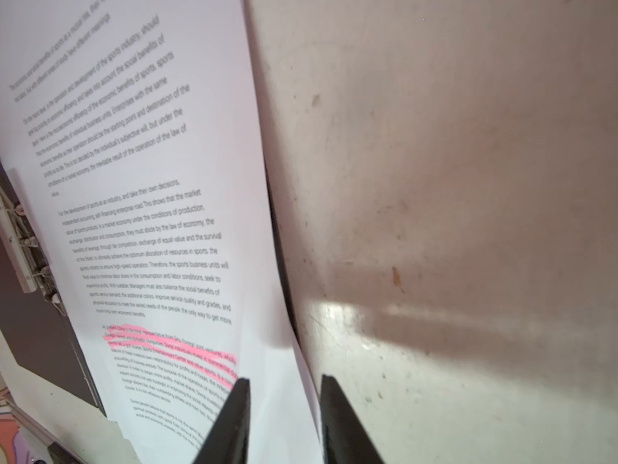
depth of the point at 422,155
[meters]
around 0.083 meters
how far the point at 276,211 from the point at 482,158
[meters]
around 0.067 meters
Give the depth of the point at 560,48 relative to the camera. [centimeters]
around 6.7 centimeters
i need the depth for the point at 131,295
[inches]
around 6.7 inches
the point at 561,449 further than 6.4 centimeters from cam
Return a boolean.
true
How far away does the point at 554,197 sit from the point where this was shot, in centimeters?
around 7.5 centimeters
